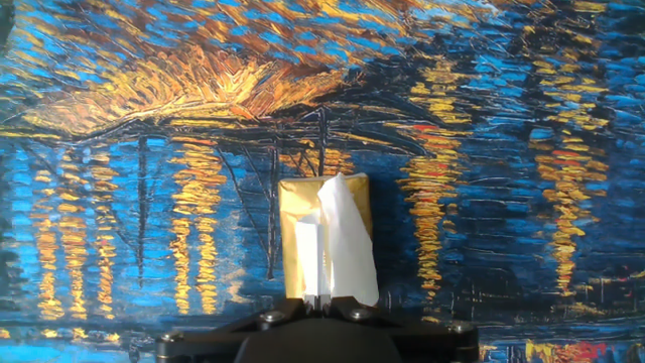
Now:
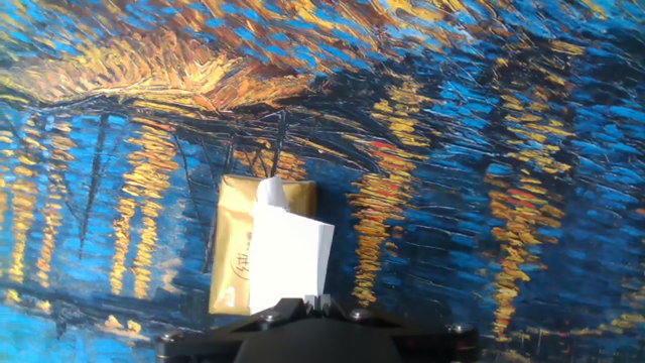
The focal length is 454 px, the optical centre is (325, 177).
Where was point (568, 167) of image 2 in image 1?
[606, 122]
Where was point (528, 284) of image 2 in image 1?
[584, 238]
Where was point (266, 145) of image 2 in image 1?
[310, 145]
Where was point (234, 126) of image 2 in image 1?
[275, 131]
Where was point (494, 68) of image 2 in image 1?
[522, 36]
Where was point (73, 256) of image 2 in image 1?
[133, 284]
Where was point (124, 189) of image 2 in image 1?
[175, 209]
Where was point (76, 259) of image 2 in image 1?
[137, 287]
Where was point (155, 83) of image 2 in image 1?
[189, 99]
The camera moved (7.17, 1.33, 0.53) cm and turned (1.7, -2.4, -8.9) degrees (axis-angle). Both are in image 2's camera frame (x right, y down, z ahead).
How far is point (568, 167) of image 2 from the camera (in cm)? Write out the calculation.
Same point in image 1: (606, 122)
Lens distortion: small
Corrected for the turn = (606, 122) rotated by (-1.7, 2.4, 8.9) degrees = (637, 181)
Parallax in x = 637 − 568 = 69 px
Pixels from centre = 637 − 325 = 312 px
Depth = (focal length × move right − pixels from centre × move ahead) / parallax = (454 × 7.17 − 312 × 0.53) / 69 = (3255.18 − 165.36) / 69 = 3089.82 / 69 = 44.8 cm
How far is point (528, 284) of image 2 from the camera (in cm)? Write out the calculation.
Same point in image 1: (584, 238)
Lens distortion: small
Corrected for the turn = (584, 238) rotated by (-1.7, 2.4, 8.9) degrees = (597, 296)
Parallax in x = 597 − 528 = 69 px
Pixels from centre = 597 − 325 = 272 px
Depth = (focal length × move right − pixels from centre × move ahead) / parallax = (454 × 7.17 − 272 × 0.53) / 69 = (3255.18 − 144.16) / 69 = 3111.02 / 69 = 45.1 cm
